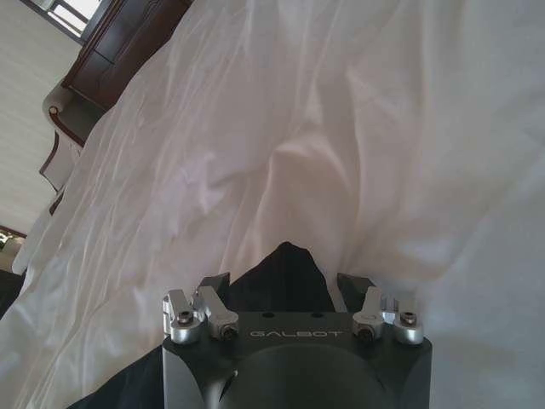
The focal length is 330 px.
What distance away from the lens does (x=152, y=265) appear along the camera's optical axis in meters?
0.37

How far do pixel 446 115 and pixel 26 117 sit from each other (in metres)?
3.86

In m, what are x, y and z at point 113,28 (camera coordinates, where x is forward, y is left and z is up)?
(2.445, 1.152, 1.328)

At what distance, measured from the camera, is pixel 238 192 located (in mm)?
331

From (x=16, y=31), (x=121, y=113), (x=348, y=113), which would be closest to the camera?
(x=348, y=113)

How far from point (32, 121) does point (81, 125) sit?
33.02 inches

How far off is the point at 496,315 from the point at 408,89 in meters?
0.15

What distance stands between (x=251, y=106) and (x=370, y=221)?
0.25 meters

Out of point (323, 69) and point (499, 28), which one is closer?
point (499, 28)

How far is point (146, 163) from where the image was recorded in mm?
564

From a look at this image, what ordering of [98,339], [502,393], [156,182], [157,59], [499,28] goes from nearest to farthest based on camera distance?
1. [502,393]
2. [499,28]
3. [98,339]
4. [156,182]
5. [157,59]

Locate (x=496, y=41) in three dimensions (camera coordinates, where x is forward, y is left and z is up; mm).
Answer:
(180, -125, 91)

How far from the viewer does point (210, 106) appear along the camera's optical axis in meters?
0.47

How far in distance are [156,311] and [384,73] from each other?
0.943 feet

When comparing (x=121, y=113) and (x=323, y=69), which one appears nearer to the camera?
(x=323, y=69)

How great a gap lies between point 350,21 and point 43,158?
3875mm

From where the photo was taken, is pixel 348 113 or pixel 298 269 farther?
pixel 348 113

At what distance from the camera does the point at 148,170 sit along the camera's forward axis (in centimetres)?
53.9

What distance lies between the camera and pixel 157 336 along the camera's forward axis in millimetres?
299

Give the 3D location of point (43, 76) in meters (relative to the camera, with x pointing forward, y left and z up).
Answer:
(2.941, 2.009, 1.172)

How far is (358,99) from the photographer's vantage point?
25.8cm

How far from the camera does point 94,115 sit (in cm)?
295.6

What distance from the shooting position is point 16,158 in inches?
130.03
